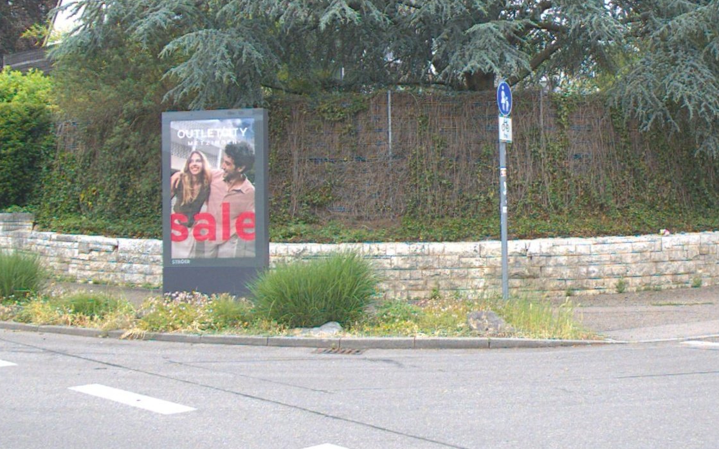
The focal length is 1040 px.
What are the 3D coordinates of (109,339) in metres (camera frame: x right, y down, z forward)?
(-2.72, 1.19, 11.80)

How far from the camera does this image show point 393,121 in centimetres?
1707

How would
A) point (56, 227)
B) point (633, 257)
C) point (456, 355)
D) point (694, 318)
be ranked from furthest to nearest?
point (56, 227)
point (633, 257)
point (694, 318)
point (456, 355)

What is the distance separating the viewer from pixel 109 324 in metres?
12.2

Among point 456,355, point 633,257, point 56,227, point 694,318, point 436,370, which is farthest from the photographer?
point 56,227

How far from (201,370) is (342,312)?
2.74 m

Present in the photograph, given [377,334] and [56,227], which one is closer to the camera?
[377,334]

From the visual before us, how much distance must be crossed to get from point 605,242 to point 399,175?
3521 mm

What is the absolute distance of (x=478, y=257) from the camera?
623 inches

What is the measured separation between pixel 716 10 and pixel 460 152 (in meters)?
4.63

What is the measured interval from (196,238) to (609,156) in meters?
7.33

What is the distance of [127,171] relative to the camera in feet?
61.5

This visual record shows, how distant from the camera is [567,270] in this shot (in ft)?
52.3

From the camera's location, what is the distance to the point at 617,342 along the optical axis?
11077 millimetres

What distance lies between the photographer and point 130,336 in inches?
465

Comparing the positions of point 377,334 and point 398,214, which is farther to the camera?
point 398,214

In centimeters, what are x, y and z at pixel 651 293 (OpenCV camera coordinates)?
(457, 105, 1599)

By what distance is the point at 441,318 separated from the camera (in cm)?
1184

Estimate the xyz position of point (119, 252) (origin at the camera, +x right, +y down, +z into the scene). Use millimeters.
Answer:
(-3879, 418, 17420)

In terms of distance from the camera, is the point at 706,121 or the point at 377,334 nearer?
the point at 377,334

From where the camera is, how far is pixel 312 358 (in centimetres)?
1014

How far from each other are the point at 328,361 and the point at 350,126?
783 cm

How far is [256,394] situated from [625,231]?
9724 millimetres
